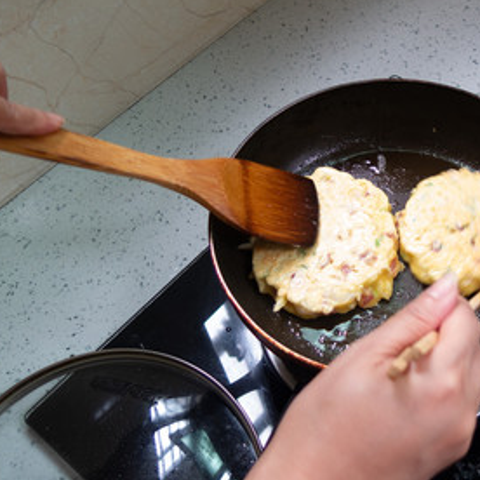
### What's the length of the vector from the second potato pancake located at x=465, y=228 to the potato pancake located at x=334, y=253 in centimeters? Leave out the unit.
9.6

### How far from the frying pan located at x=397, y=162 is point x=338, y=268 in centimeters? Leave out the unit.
12.8

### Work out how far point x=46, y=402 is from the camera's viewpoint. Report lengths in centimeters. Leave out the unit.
59.1

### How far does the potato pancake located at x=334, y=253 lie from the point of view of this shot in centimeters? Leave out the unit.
66.4

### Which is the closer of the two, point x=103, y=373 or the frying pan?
point x=103, y=373

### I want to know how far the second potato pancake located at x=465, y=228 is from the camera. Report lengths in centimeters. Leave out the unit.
67.0

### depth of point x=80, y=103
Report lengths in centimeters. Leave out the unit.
74.7

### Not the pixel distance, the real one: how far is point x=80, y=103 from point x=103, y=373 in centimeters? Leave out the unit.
24.9

